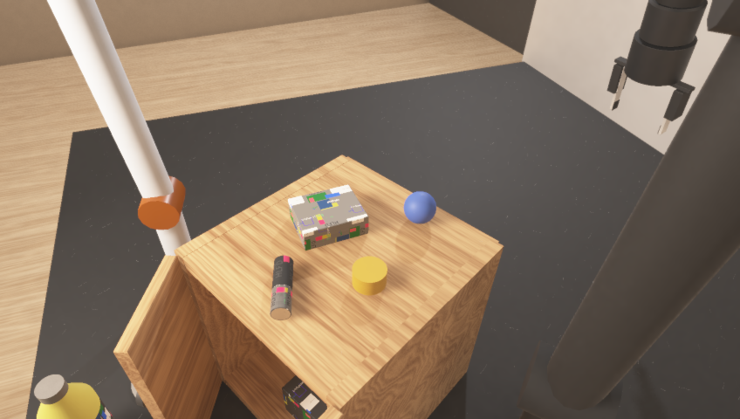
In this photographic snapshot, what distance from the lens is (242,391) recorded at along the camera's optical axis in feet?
2.244

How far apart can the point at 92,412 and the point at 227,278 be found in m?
0.253

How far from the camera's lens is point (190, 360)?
1.925 feet

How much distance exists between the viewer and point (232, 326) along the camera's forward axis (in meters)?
0.655

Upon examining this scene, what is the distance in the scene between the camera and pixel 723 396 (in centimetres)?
71.2

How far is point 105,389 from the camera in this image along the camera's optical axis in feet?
2.295

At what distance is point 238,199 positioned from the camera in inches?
40.94

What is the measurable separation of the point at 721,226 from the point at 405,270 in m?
0.313

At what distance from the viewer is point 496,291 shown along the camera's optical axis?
857 mm

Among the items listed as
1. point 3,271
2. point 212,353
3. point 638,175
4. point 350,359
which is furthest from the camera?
point 3,271

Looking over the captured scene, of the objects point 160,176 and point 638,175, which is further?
point 638,175

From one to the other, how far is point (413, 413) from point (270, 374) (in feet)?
0.760

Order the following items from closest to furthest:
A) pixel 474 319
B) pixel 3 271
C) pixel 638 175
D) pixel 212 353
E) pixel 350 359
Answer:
1. pixel 350 359
2. pixel 474 319
3. pixel 212 353
4. pixel 638 175
5. pixel 3 271

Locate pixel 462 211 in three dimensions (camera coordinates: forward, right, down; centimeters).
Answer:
(102.5, 20.3, 0.5)

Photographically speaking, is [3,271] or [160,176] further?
[3,271]

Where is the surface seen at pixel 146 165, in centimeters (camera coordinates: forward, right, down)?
(65.4, -31.2, -6.1)

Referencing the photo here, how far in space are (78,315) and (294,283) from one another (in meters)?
0.519

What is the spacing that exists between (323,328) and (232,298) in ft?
0.337

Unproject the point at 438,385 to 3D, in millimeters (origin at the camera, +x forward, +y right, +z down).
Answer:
(634, 93, 238)

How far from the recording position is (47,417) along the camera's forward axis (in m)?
0.537

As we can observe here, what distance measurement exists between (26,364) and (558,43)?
1985mm

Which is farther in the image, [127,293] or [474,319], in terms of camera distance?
[127,293]

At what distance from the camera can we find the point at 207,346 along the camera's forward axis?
2.103 ft
